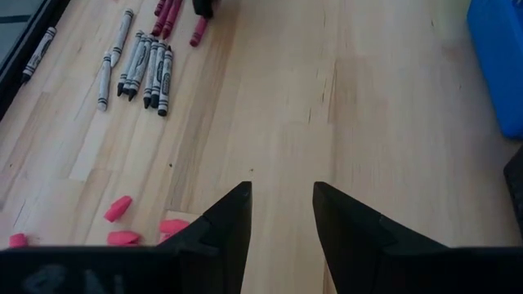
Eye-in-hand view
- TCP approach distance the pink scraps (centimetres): 8.3
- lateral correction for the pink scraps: left
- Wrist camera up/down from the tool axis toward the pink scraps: down
